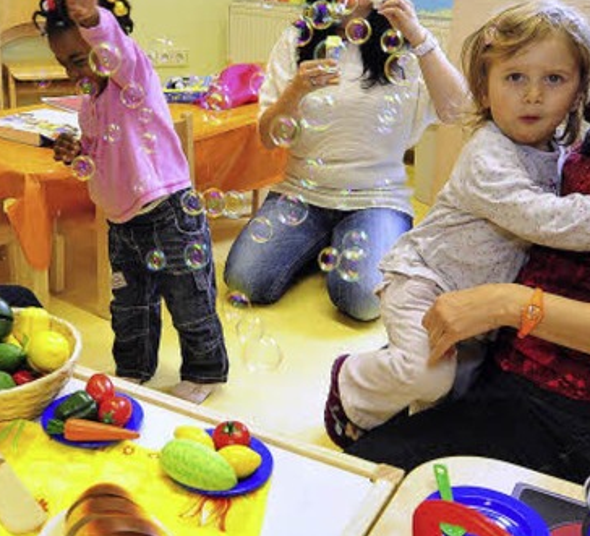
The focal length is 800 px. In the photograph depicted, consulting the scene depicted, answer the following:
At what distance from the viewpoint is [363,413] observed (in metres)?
1.74

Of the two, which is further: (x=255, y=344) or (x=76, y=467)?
(x=255, y=344)

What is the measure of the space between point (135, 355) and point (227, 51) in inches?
126

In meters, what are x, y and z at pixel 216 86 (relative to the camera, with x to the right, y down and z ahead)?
(-0.29, -0.66, 2.89)

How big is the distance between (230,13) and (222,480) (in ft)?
13.9

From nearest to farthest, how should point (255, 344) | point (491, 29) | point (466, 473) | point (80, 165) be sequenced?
point (466, 473) < point (491, 29) < point (80, 165) < point (255, 344)

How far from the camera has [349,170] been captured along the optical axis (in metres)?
2.75

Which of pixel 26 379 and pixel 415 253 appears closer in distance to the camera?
pixel 26 379

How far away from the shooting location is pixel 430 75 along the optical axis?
210cm

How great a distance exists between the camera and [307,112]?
2664 millimetres

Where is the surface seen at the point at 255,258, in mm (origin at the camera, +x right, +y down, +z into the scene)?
(-140, -34, 2792)

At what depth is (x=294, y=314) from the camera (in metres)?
2.81

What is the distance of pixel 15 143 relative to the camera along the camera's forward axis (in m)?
2.41

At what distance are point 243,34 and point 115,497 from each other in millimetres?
4207

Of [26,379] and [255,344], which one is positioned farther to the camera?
[255,344]

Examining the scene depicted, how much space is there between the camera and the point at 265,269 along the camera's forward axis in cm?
277

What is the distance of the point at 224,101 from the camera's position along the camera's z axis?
9.46ft

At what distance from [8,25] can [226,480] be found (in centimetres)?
381

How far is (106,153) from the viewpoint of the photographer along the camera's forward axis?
75.0 inches

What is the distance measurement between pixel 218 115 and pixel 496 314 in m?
1.87

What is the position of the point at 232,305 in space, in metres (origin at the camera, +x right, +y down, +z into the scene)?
(-0.22, 0.13, 2.76)

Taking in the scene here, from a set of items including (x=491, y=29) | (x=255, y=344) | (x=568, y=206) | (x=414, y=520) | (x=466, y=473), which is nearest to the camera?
(x=414, y=520)

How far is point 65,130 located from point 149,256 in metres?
0.67
